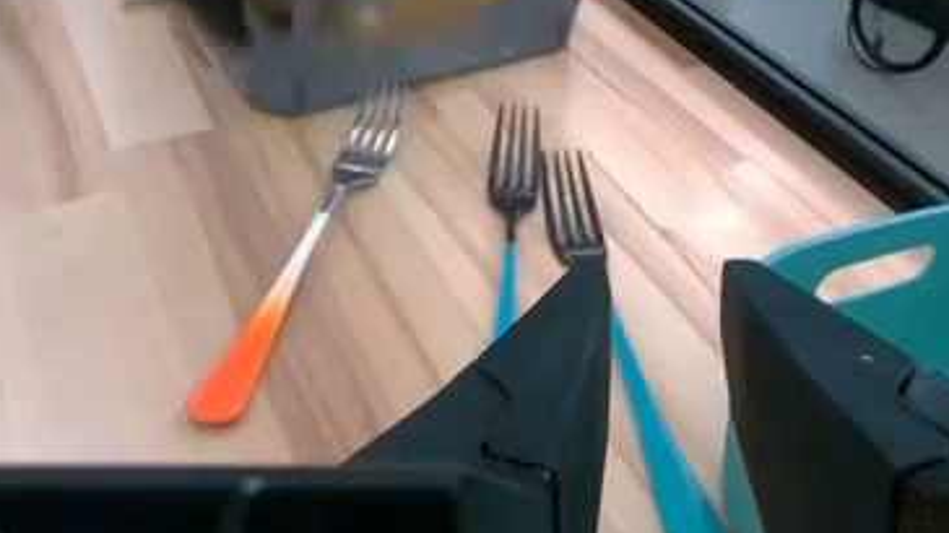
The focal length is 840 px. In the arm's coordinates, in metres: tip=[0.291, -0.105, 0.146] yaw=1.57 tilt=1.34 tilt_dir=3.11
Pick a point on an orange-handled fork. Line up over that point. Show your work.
Orange-handled fork: pixel (219, 401)
Going straight down, the gripper lands: below the image
Offset right in the image: about -0.111 m
Offset up in the image: about 0.093 m
Image right, in the arm's axes = (cos(yaw), sin(yaw)) = (cos(1.57), sin(1.57)) = (0.001, 1.000)
Image up, in the arm's axes = (-sin(yaw), cos(yaw)) = (-1.000, 0.001)
Move = offset right * image right + offset up * image up = -0.111 * (0.001, 1.000) + 0.093 * (-1.000, 0.001) = (-0.093, -0.111) m
Target = tip + move = (0.291, -0.105) + (-0.093, -0.111) = (0.198, -0.216) m
Length of the move = sqrt((-0.093)^2 + (-0.111)^2) = 0.145 m
Lined up before moving (within 0.02 m)? 0.145 >= 0.02, so no
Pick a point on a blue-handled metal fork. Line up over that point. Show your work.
Blue-handled metal fork: pixel (692, 529)
Going straight down, the gripper lands: below the image
Offset right in the image: about 0.037 m
Offset up in the image: about 0.062 m
Image right, in the arm's axes = (cos(yaw), sin(yaw)) = (cos(1.57), sin(1.57)) = (0.001, 1.000)
Image up, in the arm's axes = (-sin(yaw), cos(yaw)) = (-1.000, 0.001)
Move = offset right * image right + offset up * image up = 0.037 * (0.001, 1.000) + 0.062 * (-1.000, 0.001) = (-0.062, 0.037) m
Target = tip + move = (0.291, -0.105) + (-0.062, 0.037) = (0.229, -0.068) m
Length of the move = sqrt((-0.062)^2 + 0.037^2) = 0.072 m
Lined up before moving (within 0.02 m)? 0.072 >= 0.02, so no
